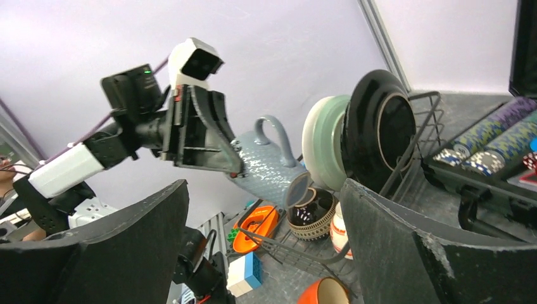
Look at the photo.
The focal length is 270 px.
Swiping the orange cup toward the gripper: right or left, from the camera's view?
Left.
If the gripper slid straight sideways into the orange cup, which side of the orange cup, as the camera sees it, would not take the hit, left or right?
Right.
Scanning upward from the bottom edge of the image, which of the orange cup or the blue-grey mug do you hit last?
The blue-grey mug.
